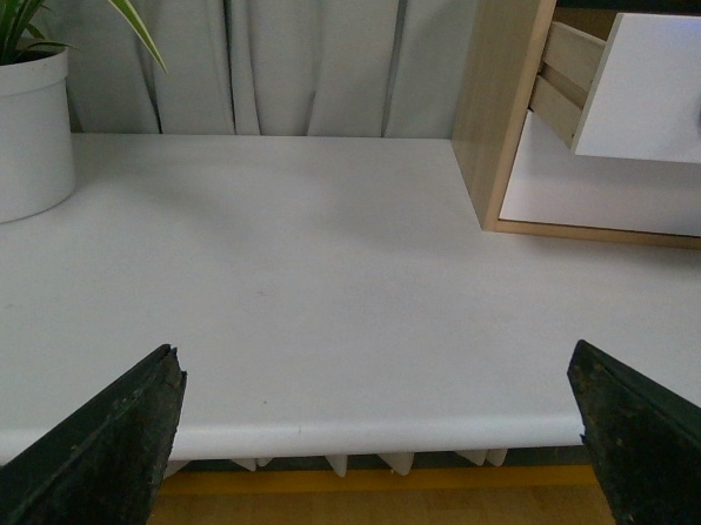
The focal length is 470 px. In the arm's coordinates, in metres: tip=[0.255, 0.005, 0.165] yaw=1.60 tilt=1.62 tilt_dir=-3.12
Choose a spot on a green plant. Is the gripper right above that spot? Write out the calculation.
Green plant: pixel (1, 134)
Where the gripper would land: below the image
Gap right in the image ≈ -0.275 m
Gap up in the image ≈ 0.313 m
Image right, in the arm's axes = (cos(yaw), sin(yaw)) = (cos(1.60), sin(1.60)) = (-0.029, 1.000)
Image up, in the arm's axes = (-sin(yaw), cos(yaw)) = (-1.000, -0.029)
Move = gap right × image right + gap up × image up = -0.275 × (-0.029, 1.000) + 0.313 × (-1.000, -0.029) = (-0.305, -0.284) m
Goal = tip + move = (0.255, 0.005) + (-0.305, -0.284) = (-0.050, -0.279) m
Length of the move = √((-0.305)² + (-0.284)²) = 0.417 m
Lined up (within 0.02 m)? 0.417 ≥ 0.02, so no
